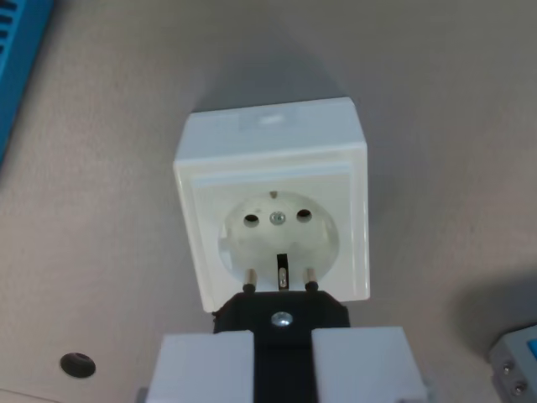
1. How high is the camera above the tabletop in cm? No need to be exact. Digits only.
19
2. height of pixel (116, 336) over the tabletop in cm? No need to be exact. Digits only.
0
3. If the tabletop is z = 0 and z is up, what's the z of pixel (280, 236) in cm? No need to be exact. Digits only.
3
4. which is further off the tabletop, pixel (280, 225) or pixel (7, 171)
pixel (280, 225)
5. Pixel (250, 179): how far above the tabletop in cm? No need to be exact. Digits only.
5
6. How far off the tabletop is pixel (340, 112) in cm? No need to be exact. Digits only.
2
